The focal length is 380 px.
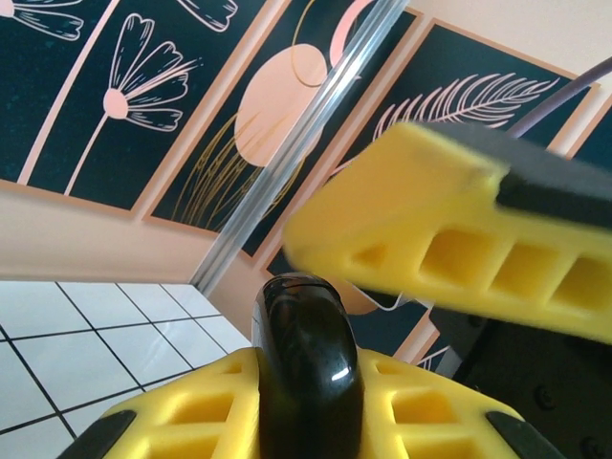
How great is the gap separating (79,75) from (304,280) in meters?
0.451

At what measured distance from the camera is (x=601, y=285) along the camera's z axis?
0.065m

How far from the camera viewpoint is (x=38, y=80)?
0.388m

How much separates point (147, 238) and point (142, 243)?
0.012 m

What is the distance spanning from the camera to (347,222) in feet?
0.217

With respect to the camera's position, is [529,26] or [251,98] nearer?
[251,98]

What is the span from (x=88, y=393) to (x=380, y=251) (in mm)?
423

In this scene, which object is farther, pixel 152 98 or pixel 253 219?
pixel 253 219

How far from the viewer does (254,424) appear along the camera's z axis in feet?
0.203

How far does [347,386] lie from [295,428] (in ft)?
0.037

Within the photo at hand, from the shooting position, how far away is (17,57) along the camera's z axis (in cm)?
36.4

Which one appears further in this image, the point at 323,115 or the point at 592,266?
the point at 323,115

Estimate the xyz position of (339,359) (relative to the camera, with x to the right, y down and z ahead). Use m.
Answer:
(0.006, 0.023, 0.068)

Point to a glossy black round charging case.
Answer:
(306, 374)

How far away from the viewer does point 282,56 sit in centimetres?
64.8

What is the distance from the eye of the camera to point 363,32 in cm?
77.7

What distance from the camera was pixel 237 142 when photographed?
0.692 m

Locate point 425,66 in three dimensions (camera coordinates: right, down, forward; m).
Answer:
(0.242, -0.330, 0.751)

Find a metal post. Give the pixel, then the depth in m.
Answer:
[288,154], 0.805 m
